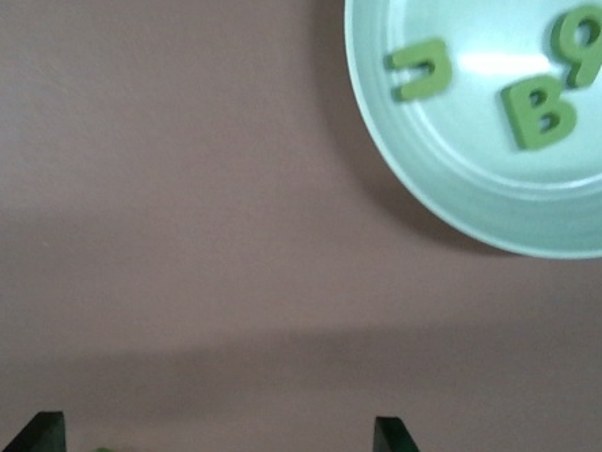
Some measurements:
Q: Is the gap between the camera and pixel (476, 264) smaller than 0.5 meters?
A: Yes.
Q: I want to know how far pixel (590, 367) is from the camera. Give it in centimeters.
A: 27.1 centimeters.
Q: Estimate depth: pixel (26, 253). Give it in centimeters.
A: 24.2 centimeters.
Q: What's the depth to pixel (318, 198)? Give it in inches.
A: 9.8 inches.
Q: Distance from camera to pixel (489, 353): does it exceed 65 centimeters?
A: No.
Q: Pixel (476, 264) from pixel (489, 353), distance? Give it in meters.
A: 0.046 meters.
